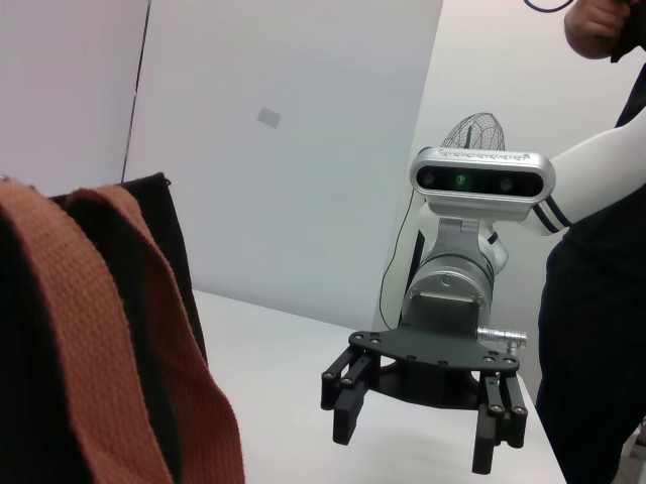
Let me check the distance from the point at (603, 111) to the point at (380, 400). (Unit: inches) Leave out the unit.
72.0
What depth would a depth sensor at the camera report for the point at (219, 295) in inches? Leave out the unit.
34.6
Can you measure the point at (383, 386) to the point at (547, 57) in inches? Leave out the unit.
78.5
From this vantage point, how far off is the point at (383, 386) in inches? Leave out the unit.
13.9
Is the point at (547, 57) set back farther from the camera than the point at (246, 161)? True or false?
True
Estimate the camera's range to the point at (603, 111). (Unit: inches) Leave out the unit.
81.8
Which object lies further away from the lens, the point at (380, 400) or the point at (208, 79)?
point at (208, 79)
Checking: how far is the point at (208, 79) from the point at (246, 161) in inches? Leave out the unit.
5.0
